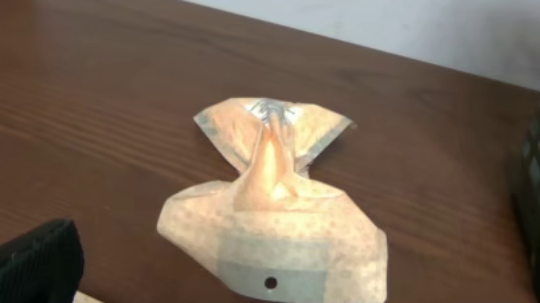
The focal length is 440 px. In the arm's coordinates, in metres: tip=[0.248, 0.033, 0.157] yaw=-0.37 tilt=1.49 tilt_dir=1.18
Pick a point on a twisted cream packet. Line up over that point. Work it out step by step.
Twisted cream packet: pixel (272, 227)
Spot straight below the gripper: below the image
Gap right in the image ≈ 0.014 m
Gap up in the image ≈ 0.118 m
Image right, in the arm's axes = (cos(yaw), sin(yaw)) = (cos(-0.37), sin(-0.37)) = (0.932, -0.362)
Image up, in the arm's axes = (-sin(yaw), cos(yaw)) = (0.362, 0.932)
Move = gap right × image right + gap up × image up = 0.014 × (0.932, -0.362) + 0.118 × (0.362, 0.932) = (0.056, 0.105) m
Target = tip + move = (0.248, 0.033) + (0.056, 0.105) = (0.304, 0.138) m
Length of the move = √(0.056² + 0.105²) = 0.119 m
Already lined up (within 0.02 m)? 0.119 ≥ 0.02, so no
